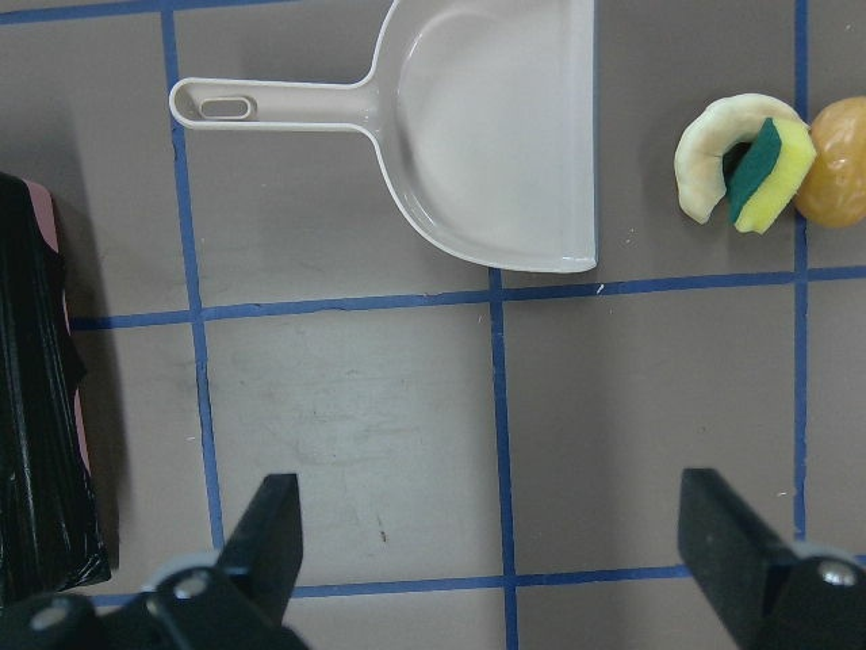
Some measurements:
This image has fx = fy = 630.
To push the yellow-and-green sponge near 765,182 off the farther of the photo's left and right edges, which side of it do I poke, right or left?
Right.
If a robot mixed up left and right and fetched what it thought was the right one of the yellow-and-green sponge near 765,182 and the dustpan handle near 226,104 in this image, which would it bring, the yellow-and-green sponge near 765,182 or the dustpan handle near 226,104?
The dustpan handle.
